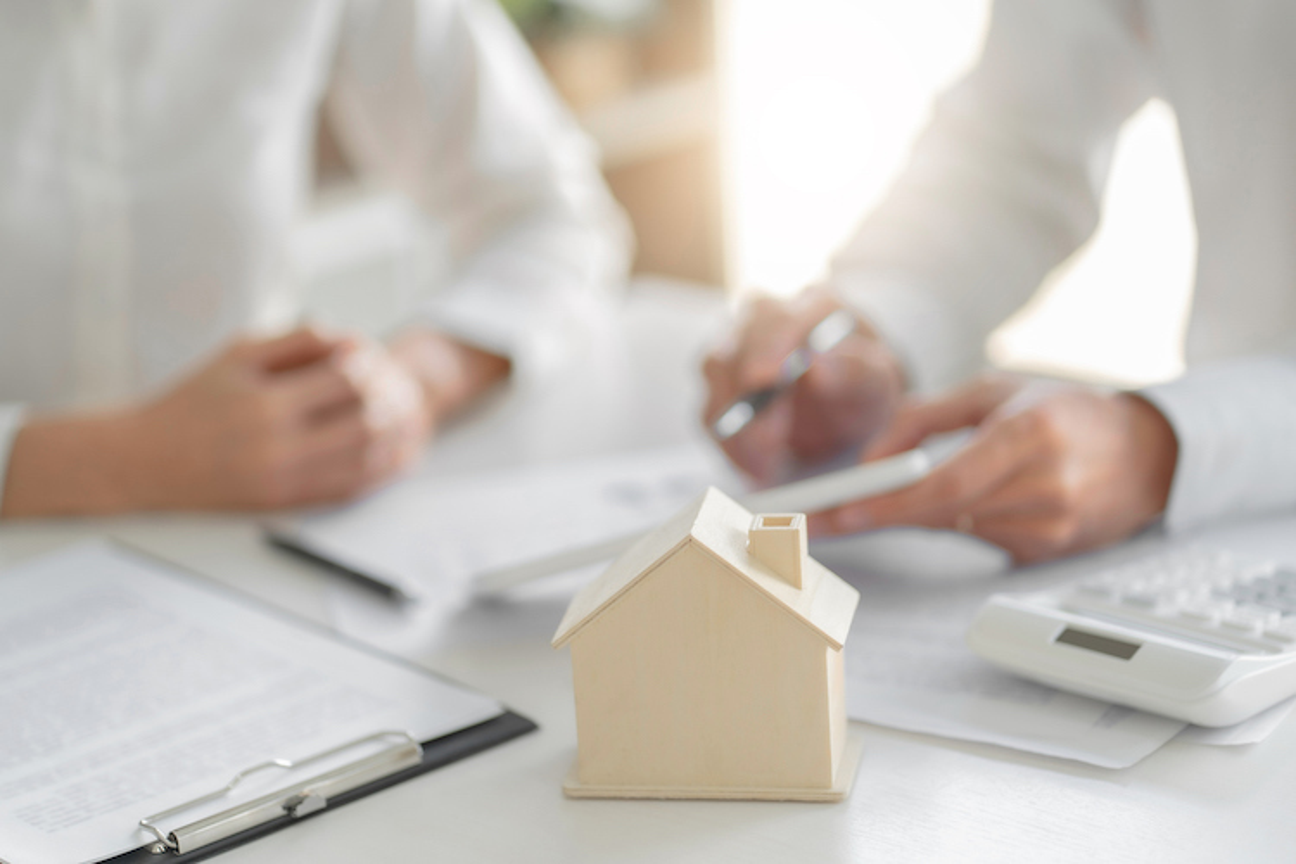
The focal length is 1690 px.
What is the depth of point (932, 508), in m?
0.686
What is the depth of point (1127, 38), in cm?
87.7
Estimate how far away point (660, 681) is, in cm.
55.4
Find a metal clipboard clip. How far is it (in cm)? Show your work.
Position in the image: (285, 797)
Edge pixels: (151, 845), (420, 745)
Size in the image = √((420 − 151)² + (845 − 745)²) = 287 px
Real size ≈ 9.5 cm
Depth = focal length × real size / size in the image = 1690 × 9.5 / 287 = 55.9 cm
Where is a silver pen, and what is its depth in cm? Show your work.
Position in the image: (787, 374)
Edge pixels: (716, 438), (852, 315)
Size in the image = √((852 − 716)² + (438 − 315)²) = 183 px
Real size ≈ 9.1 cm
Depth = focal length × real size / size in the image = 1690 × 9.1 / 183 = 84.0 cm
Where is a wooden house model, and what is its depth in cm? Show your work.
Position in the image: (712, 666)
Edge pixels: (664, 797), (764, 517)
Size in the image = √((764 − 664)² + (797 − 517)²) = 297 px
Real size ≈ 9.7 cm
Depth = focal length × real size / size in the image = 1690 × 9.7 / 297 = 55.2 cm
